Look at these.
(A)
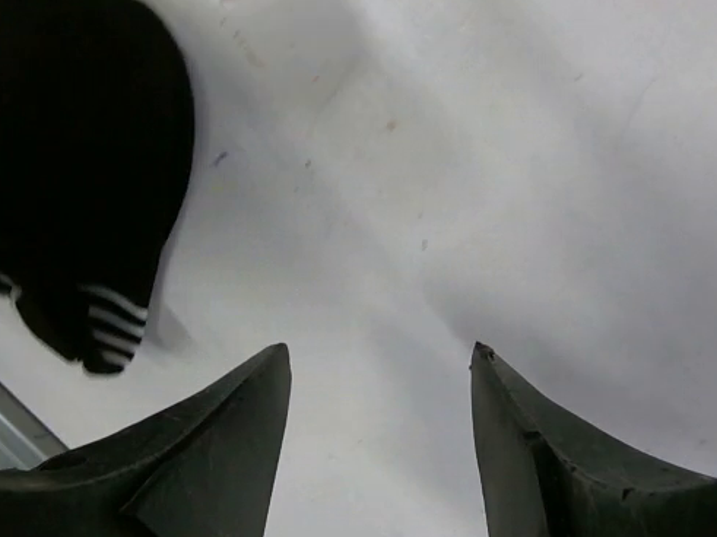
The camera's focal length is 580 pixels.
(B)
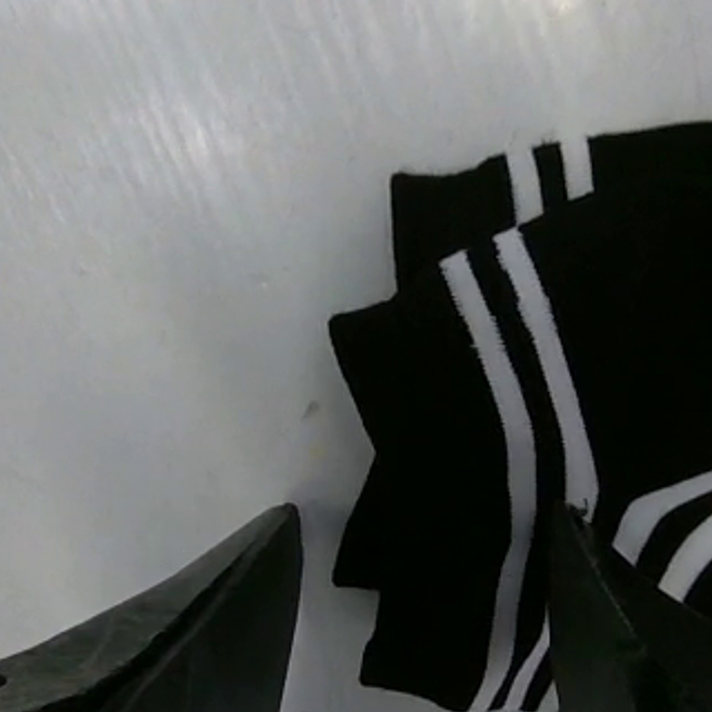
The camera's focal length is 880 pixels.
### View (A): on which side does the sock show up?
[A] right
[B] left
B

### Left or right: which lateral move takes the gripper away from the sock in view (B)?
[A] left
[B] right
A

